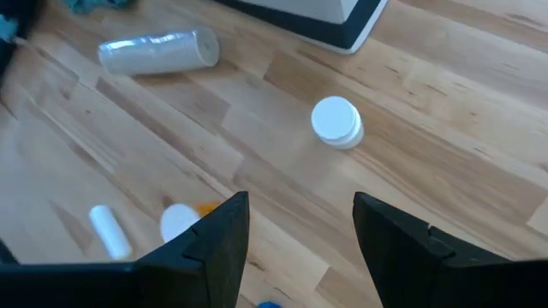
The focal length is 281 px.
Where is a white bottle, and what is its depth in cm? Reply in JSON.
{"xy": [335, 122], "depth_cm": 22.5}
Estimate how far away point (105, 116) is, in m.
0.416
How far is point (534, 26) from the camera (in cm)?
24.3
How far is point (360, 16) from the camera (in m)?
0.238
